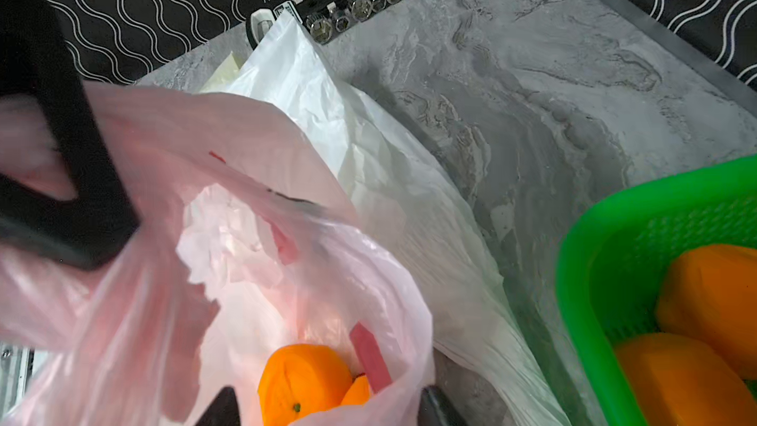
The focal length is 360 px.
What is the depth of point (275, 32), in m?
0.372
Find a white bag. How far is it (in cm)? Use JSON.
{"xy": [308, 95], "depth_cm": 36.4}
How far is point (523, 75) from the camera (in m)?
0.393
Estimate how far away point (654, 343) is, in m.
0.210
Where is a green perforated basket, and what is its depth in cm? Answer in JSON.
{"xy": [745, 202], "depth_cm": 21.6}
